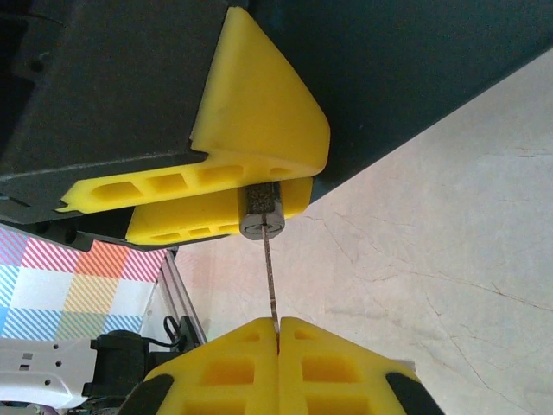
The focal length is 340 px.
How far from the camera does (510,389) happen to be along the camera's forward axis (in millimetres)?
174

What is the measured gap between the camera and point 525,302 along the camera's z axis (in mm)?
178

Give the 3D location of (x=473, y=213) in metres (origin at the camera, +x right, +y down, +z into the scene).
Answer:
(0.126, 0.003, 0.211)

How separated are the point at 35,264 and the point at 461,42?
753 mm

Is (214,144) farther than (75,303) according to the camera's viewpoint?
No

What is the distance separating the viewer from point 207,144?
2.58 inches

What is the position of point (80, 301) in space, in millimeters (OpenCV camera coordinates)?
(-392, 189, 688)

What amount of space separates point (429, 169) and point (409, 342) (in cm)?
12.2

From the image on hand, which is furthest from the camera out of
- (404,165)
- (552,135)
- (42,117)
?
(404,165)

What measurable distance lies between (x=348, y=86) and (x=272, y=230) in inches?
1.71

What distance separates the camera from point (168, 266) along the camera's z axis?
0.699 metres

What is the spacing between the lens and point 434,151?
0.246 metres

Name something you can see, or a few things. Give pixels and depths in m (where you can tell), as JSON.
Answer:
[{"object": "thin metal key", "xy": [270, 280]}, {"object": "small grey-silver metal padlock", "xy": [260, 212], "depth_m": 0.089}]

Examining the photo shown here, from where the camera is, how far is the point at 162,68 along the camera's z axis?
0.218ft

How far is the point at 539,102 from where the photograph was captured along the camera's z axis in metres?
0.195

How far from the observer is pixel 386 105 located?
7.7 centimetres

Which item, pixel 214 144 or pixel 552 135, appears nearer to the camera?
pixel 214 144

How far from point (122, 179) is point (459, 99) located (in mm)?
68
